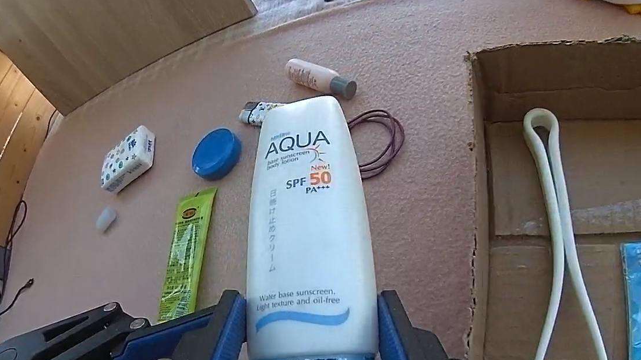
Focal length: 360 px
To centre the white printed tissue pack in the frame, would a left or right pan of the camera help?
A. left
B. right
Answer: A
From the middle of the image, which direction, left or right, should a sideways sweep go so that it meets the white printed tissue pack on its way to the border?
A. right
B. left
Answer: B
